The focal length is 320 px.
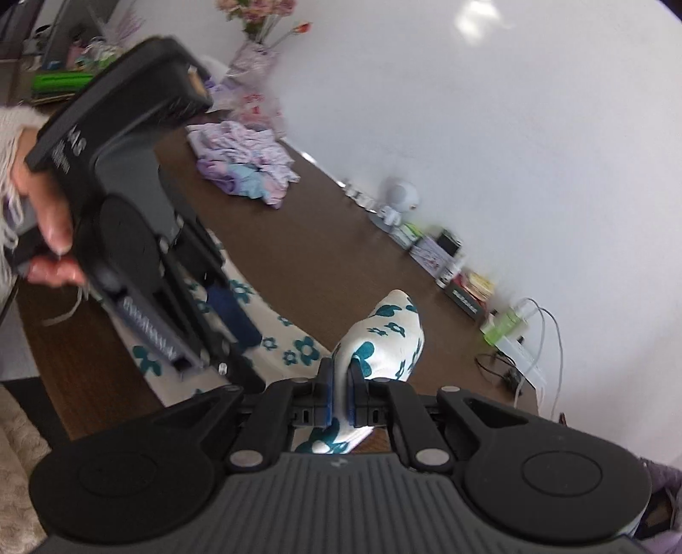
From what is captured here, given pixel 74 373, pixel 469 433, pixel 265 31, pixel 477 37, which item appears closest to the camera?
pixel 469 433

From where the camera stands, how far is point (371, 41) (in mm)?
705

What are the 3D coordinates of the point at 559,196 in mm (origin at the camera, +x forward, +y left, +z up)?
(603, -515, 221)

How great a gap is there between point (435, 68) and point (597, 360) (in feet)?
2.86

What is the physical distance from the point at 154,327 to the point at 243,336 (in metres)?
0.11

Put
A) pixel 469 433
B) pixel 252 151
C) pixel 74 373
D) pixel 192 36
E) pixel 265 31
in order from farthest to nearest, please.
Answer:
pixel 192 36 > pixel 265 31 > pixel 252 151 > pixel 74 373 > pixel 469 433

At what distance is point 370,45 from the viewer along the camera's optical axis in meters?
0.71

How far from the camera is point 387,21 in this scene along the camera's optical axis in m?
0.67

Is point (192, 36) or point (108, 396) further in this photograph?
point (192, 36)

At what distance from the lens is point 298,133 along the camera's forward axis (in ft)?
2.89

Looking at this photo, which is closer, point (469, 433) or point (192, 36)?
point (469, 433)

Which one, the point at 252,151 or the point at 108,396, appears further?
the point at 252,151

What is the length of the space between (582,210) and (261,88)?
97.0cm

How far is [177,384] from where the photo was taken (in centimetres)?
19.3

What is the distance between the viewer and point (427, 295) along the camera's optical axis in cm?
61.5

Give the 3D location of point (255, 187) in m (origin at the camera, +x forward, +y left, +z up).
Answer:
(0.476, 0.138, 0.163)

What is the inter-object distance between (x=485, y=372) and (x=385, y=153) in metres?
0.59

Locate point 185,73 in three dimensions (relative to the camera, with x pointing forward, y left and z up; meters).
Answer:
(0.098, 0.065, 0.089)

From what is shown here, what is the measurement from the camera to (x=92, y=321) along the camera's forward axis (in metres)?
0.19

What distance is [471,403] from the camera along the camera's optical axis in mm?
81

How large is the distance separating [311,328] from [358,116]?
0.69 m

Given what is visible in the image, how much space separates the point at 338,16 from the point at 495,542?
1.12m

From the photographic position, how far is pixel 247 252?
1.221ft
